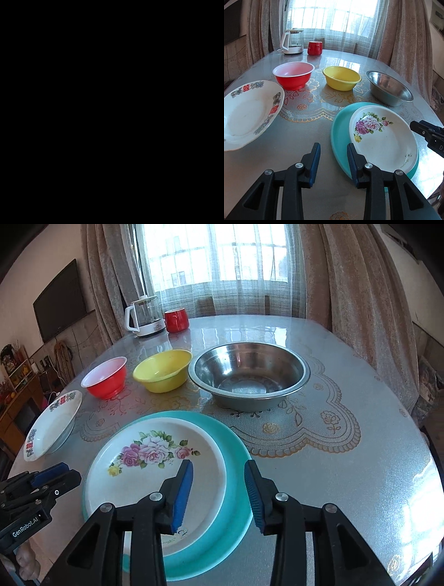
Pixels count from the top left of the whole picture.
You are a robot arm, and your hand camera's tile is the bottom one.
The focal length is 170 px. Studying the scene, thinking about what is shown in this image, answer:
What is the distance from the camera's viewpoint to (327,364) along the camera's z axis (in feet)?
1.059

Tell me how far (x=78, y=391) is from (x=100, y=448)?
17.9 cm

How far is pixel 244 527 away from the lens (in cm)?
12.0

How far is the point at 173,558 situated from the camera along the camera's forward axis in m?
0.110

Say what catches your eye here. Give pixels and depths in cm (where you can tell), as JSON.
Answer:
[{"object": "floral plate", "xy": [155, 466], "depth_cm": 17.4}, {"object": "wall television", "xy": [59, 299]}]

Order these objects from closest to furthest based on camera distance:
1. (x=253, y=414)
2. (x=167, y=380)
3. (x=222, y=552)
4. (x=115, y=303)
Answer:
(x=222, y=552), (x=253, y=414), (x=167, y=380), (x=115, y=303)

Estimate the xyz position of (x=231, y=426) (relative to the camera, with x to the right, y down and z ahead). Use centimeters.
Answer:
(1.7, 1.0, 22.0)

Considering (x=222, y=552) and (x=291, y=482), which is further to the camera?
(x=291, y=482)

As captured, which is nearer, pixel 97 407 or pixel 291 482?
pixel 291 482

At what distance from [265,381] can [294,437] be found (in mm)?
118

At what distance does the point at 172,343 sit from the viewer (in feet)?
1.593

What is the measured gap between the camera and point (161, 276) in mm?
792

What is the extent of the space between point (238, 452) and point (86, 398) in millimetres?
387

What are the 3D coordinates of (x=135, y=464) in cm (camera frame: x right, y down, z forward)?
(-9.5, 5.3, 17.5)

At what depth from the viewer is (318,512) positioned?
0.062 meters

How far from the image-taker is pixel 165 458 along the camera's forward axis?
0.584 feet

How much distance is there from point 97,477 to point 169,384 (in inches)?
7.12

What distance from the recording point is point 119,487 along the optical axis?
0.155m
